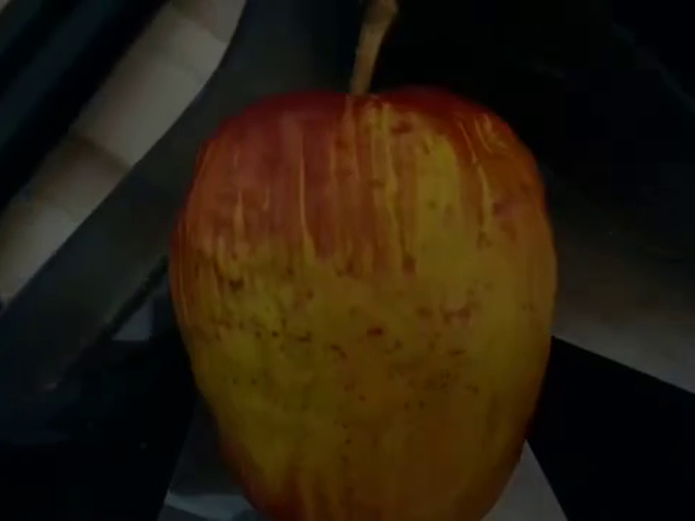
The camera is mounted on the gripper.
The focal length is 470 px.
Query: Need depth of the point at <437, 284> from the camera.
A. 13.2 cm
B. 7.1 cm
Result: B
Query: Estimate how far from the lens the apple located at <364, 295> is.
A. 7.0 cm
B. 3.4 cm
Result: A
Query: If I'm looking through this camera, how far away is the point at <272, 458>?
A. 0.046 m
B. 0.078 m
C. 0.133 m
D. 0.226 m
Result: B
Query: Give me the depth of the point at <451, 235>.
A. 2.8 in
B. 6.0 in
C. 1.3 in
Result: A
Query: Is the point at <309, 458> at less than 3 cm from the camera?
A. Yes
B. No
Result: B
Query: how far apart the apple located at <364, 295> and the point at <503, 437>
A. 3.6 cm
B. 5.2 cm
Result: A
